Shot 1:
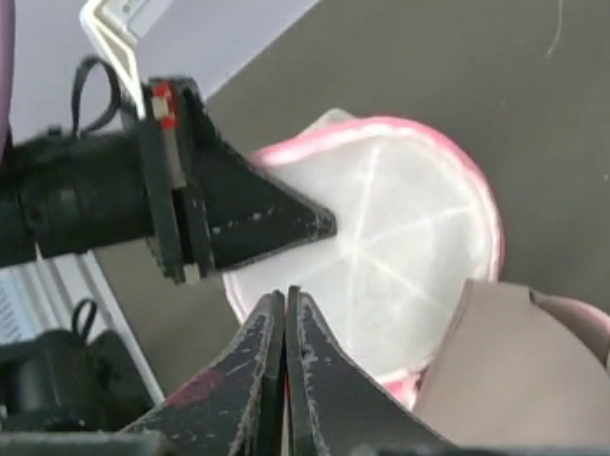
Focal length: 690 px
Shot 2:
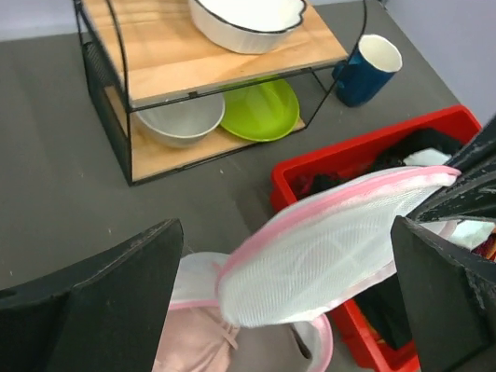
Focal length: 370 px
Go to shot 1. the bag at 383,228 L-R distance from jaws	Right 49 millimetres.
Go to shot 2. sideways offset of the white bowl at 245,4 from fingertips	Left 46 millimetres.
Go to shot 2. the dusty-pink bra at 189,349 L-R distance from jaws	Left 105 millimetres.
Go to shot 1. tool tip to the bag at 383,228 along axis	161 millimetres.
